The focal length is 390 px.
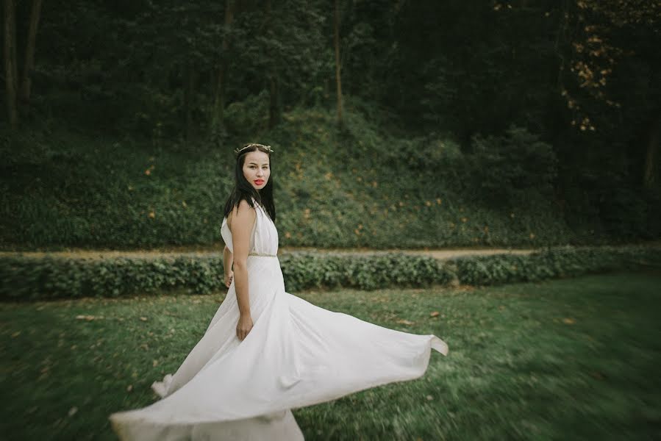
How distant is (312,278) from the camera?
952 centimetres

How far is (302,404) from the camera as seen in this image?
236cm

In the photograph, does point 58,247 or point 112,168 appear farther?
point 112,168

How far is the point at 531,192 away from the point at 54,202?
20.8 meters

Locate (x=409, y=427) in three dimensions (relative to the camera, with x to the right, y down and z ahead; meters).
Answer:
(0.67, 1.75, 3.34)

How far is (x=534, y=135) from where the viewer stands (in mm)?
17797

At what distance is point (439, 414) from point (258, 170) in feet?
8.79

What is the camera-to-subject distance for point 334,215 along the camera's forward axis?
16.5 metres

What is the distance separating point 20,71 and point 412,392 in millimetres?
19795

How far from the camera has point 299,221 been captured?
51.5 feet

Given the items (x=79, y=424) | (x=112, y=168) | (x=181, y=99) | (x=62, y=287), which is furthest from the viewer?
(x=181, y=99)

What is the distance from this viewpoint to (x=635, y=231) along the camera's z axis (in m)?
20.1

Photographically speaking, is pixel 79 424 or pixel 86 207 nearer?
pixel 79 424

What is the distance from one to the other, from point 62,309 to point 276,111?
15.4 m

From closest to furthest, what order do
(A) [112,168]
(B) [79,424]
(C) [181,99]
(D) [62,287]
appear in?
1. (B) [79,424]
2. (D) [62,287]
3. (A) [112,168]
4. (C) [181,99]

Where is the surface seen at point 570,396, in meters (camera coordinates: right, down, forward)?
(2.31, 1.70, 3.79)

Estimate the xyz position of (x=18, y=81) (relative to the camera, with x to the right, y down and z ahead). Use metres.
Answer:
(-12.41, -5.51, 15.64)

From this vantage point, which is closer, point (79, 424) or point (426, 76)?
point (79, 424)

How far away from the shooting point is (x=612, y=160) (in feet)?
68.5

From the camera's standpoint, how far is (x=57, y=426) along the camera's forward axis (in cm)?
316

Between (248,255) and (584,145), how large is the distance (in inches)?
911

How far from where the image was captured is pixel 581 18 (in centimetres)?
1145

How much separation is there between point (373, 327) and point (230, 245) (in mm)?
1259
